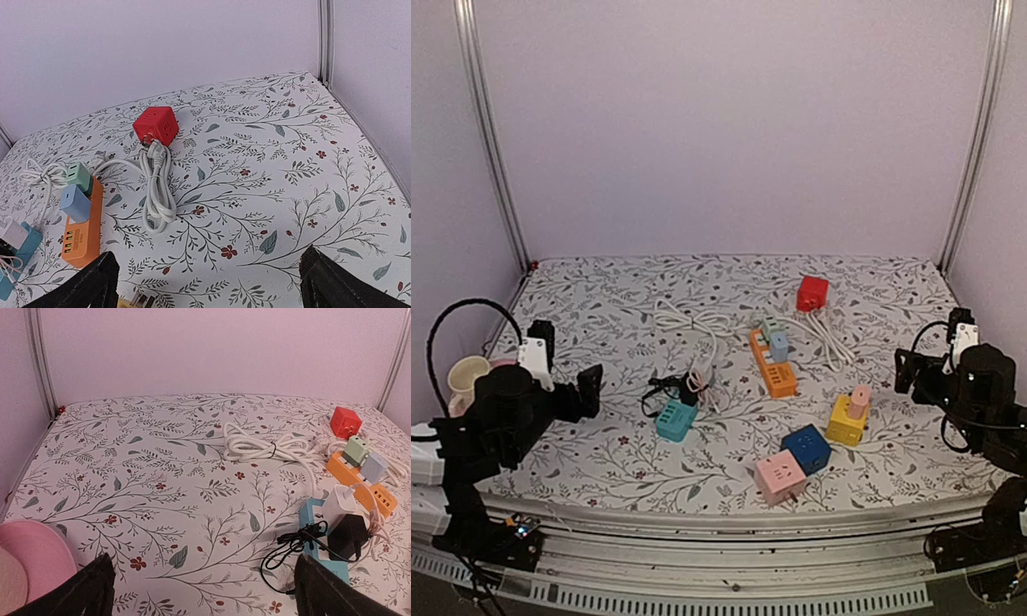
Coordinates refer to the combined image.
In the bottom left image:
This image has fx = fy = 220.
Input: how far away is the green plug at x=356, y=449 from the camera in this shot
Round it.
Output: roughly 33 cm
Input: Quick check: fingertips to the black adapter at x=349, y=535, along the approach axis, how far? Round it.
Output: roughly 7 cm
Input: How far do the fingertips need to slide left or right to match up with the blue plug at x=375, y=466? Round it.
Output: 29 cm right
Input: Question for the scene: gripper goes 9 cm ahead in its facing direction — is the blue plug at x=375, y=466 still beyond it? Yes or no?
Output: yes
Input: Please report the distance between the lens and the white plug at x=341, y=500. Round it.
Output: roughly 23 cm
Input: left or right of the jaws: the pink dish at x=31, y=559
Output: left
